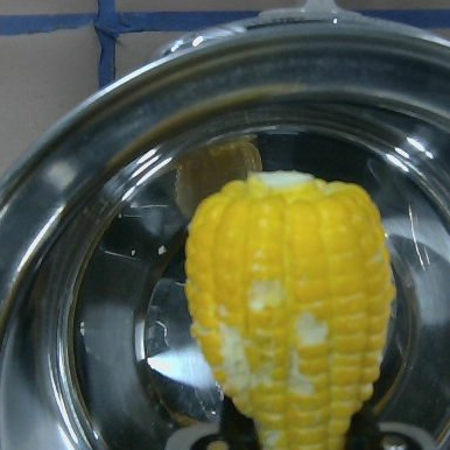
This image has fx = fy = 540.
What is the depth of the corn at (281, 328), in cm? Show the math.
Actual size ≈ 4.7 cm
Edges: (192, 328), (385, 328)
Size in the image = 385 - 192 = 193 px
Distance = focal length · actual size / size in the image = 540 · 4.7 / 193 = 13.2 cm
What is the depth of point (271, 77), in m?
0.153
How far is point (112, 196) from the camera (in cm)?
19.3
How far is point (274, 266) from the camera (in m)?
0.123
